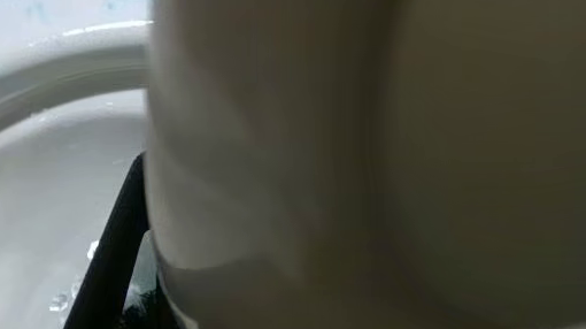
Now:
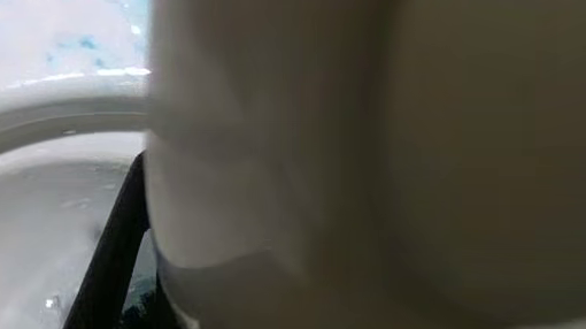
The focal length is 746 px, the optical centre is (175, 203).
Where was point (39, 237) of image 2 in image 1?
[88, 193]
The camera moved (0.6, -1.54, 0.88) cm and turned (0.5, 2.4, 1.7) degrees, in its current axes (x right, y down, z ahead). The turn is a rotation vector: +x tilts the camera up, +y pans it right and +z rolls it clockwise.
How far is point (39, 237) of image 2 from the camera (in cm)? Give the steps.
In image 1: (88, 193)
Lens distortion: small
With the camera's turn undone = (88, 193) rotated by (-0.5, -2.4, -1.7) degrees = (56, 203)
Parallax in y = 203 − 237 = -34 px
Pixels from centre = 203 − 203 = 0 px
Depth = (focal length × move down − pixels from centre × move ahead) ÷ parallax = (746 × (-1.54) − 0 × 0.88) ÷ (-34) = (-1148.84 − 0) ÷ (-34) = -1148.84 ÷ (-34) = 33.8 cm
